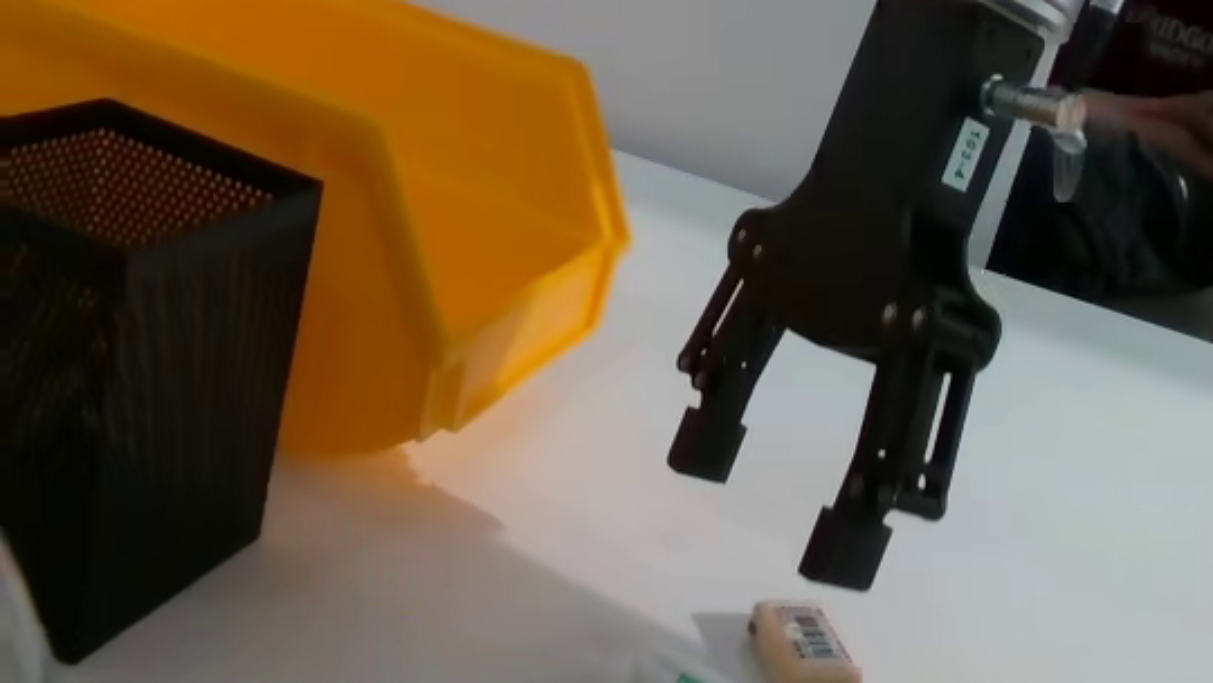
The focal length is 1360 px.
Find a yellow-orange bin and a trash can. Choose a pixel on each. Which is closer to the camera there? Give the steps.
Yellow-orange bin: at (472, 243), depth ≈ 51.1 cm
Trash can: at (158, 243), depth ≈ 30.2 cm
Depths: 30.2 < 51.1
Answer: trash can
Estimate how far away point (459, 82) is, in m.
0.514
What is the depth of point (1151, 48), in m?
1.898
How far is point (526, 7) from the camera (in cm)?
85.4
